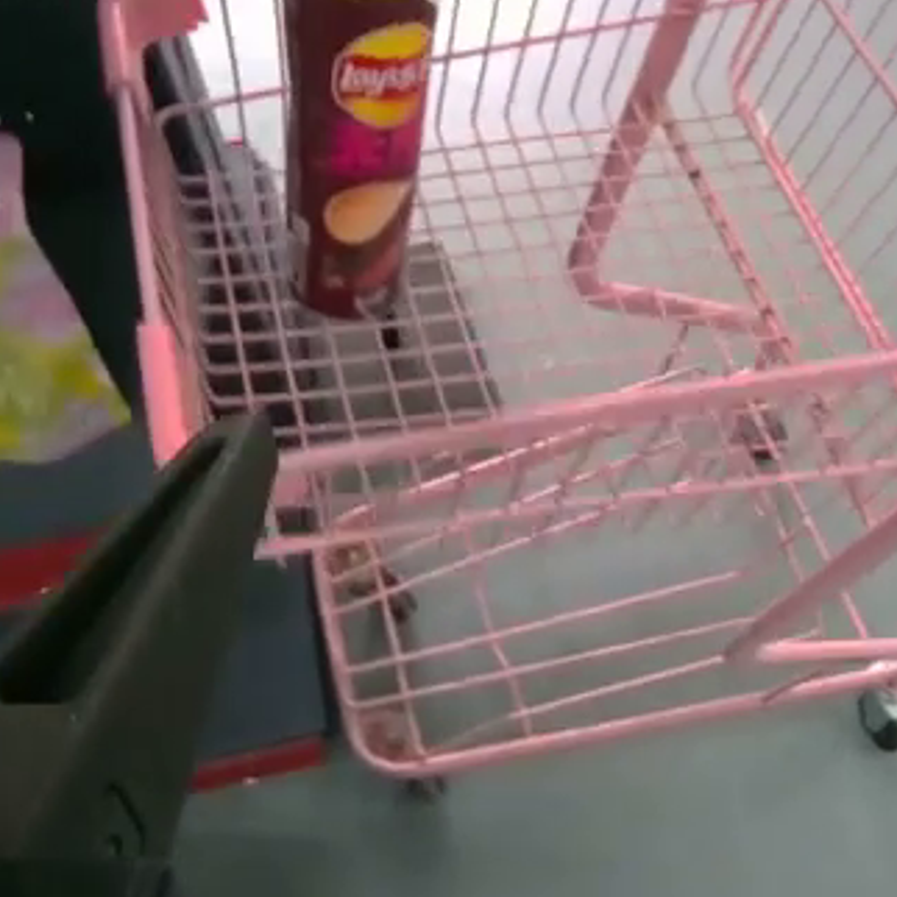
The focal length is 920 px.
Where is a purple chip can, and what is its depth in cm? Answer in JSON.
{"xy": [355, 123], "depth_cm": 40.6}
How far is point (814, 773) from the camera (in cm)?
103.3
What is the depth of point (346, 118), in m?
0.404
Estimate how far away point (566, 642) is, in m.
1.021
